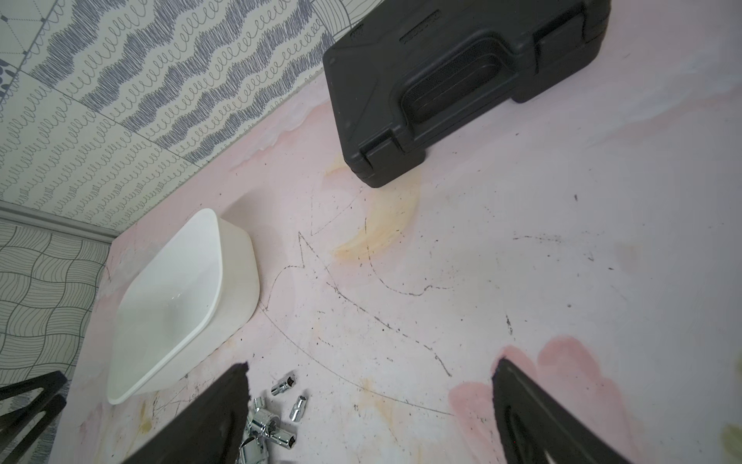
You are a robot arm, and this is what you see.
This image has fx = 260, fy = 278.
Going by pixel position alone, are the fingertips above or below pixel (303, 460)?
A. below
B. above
B. above
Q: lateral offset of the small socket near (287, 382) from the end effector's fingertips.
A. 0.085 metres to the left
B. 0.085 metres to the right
A. 0.085 metres to the left
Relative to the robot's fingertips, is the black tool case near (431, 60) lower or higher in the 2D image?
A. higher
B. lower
A. higher
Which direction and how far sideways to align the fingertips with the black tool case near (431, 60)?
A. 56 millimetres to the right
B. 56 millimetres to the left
A. 56 millimetres to the right
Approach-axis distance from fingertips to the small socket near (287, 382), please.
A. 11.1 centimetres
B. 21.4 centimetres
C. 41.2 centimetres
A. 11.1 centimetres
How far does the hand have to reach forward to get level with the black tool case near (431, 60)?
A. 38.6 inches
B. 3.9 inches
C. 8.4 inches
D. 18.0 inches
C. 8.4 inches
